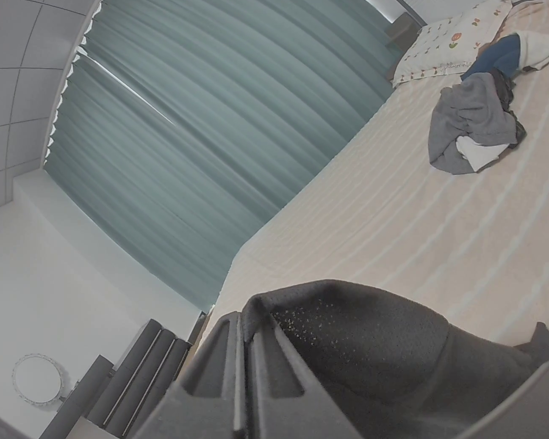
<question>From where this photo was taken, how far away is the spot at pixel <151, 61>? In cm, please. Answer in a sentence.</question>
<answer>The spot at pixel <151, 61> appears at a camera distance of 133.4 centimetres.</answer>
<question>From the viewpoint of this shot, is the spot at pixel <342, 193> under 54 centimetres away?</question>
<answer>no</answer>
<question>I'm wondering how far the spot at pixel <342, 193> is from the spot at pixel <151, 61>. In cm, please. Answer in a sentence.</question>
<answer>The estimated distance from the spot at pixel <342, 193> to the spot at pixel <151, 61> is 177.8 centimetres.</answer>
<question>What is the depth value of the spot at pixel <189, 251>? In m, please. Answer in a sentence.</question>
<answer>Seen from the camera, the spot at pixel <189, 251> lies at a depth of 2.150 metres.</answer>
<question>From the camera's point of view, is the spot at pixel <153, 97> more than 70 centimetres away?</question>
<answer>yes</answer>
